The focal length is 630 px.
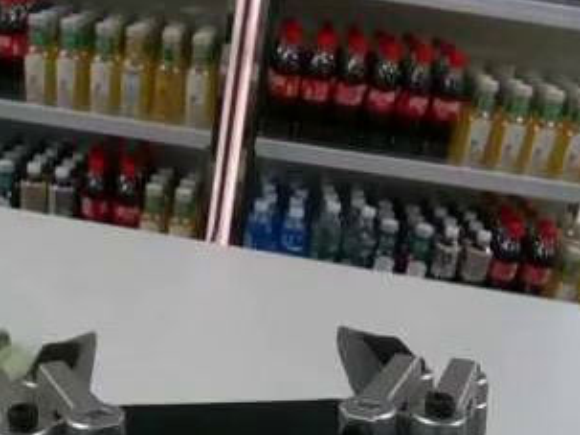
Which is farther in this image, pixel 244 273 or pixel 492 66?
pixel 492 66

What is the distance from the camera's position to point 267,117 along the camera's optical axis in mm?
1423

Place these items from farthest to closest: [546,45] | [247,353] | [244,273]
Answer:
[546,45] > [244,273] > [247,353]

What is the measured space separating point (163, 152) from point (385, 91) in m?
0.585

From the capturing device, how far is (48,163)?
150.5 centimetres

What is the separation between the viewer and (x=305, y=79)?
1406 millimetres

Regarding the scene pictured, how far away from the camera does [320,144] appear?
1420 mm

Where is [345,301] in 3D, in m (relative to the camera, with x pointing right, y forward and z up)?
(0.047, 0.560, -0.075)

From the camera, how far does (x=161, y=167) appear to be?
160.9 cm

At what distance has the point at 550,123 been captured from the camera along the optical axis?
143.8 centimetres

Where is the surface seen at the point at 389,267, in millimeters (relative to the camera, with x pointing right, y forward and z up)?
(227, 1495, -118)

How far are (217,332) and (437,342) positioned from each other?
0.186 m

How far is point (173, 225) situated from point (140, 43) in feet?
1.356

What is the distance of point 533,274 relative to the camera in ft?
4.985

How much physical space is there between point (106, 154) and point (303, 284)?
1.060m

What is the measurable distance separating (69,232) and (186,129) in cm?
85.3

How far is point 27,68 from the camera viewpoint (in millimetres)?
1372

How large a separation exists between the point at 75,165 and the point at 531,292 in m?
1.130

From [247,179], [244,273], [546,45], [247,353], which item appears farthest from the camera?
[546,45]

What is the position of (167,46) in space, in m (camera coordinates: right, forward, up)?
(-0.273, 1.387, 0.372)

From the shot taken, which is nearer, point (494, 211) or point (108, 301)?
point (108, 301)

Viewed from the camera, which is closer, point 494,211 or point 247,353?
point 247,353

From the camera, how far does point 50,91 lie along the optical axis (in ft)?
4.559
